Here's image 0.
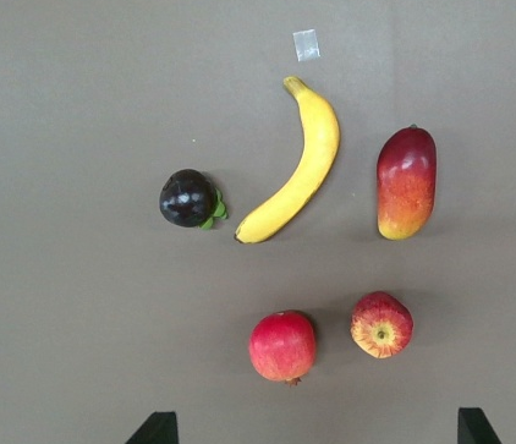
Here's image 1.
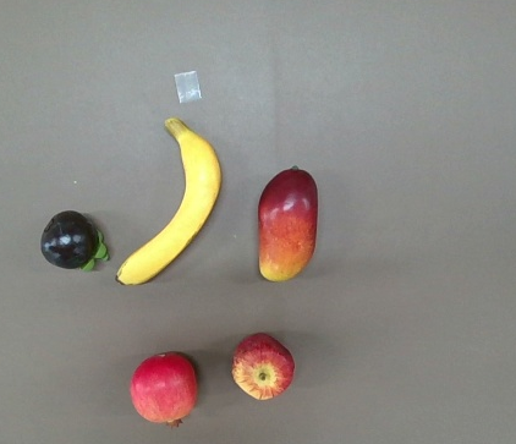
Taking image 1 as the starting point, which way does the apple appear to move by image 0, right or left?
right
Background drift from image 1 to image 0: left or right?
right
